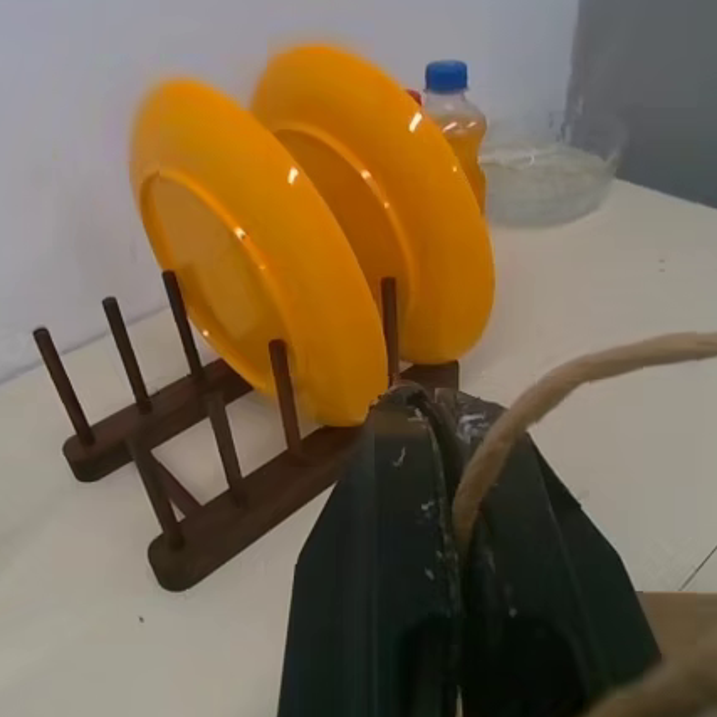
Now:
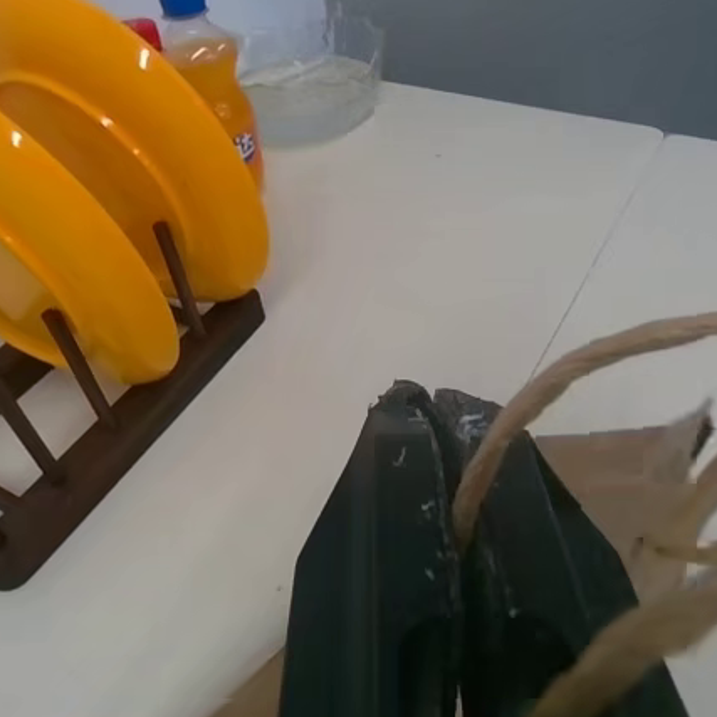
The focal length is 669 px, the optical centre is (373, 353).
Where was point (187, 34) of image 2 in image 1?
[443, 108]
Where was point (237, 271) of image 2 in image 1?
[448, 336]
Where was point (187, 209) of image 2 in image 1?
[417, 268]
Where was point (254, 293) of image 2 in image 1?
[455, 364]
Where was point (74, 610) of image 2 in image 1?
[227, 629]
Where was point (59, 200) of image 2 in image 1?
[314, 239]
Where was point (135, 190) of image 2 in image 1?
[373, 242]
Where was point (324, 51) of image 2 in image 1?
[559, 141]
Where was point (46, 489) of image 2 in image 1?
[226, 504]
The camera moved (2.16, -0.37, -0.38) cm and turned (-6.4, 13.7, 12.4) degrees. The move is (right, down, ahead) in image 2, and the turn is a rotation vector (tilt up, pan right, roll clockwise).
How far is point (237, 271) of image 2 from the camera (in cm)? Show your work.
Same point in image 1: (448, 336)
Lens distortion: small
Without the rotation = (448, 336) rotated by (6.4, -13.7, -12.4) degrees = (275, 262)
Disparity in x = 275 − 237 = 38 px
Pixels from centre = 275 − 373 = -98 px
Depth = (focal length × move right − pixels from centre × move ahead) / disparity = (669 × 2.16 − (-98) × (-0.38)) / 38 = (1445.04 − 37.24) / 38 = 1407.8 / 38 = 37.0 cm
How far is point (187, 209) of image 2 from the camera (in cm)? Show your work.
Same point in image 1: (417, 268)
Lens distortion: small
Without the rotation = (417, 268) rotated by (6.4, -13.7, -12.4) degrees = (228, 199)
Disparity in x = 228 − 187 = 41 px
Pixels from centre = 228 − 373 = -145 px
Depth = (focal length × move right − pixels from centre × move ahead) / disparity = (669 × 2.16 − (-145) × (-0.38)) / 41 = (1445.04 − 55.1) / 41 = 1389.94 / 41 = 33.9 cm
